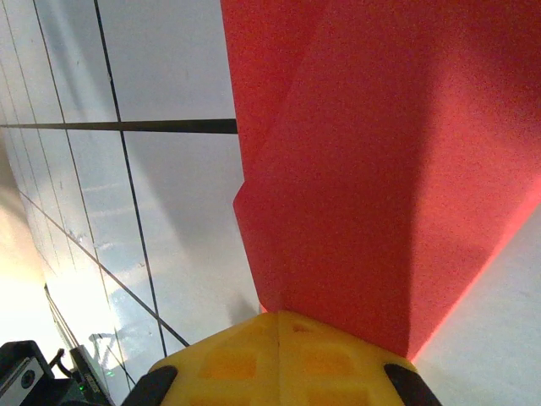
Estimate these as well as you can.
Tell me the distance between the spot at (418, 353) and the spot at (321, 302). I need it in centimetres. My estimate is 2.3 centimetres.
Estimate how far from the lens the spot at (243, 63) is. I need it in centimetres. Its depth is about 7.7 centimetres.
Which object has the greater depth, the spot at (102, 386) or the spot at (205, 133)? The spot at (102, 386) is the farther one.
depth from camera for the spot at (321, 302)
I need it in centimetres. Roughly 7.9 centimetres.
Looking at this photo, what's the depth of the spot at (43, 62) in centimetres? Roughly 21.6 centimetres from the viewpoint.
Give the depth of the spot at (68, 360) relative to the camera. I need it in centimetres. 48.0 centimetres from the camera.
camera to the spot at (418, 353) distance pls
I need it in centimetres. Roughly 6.5 centimetres.
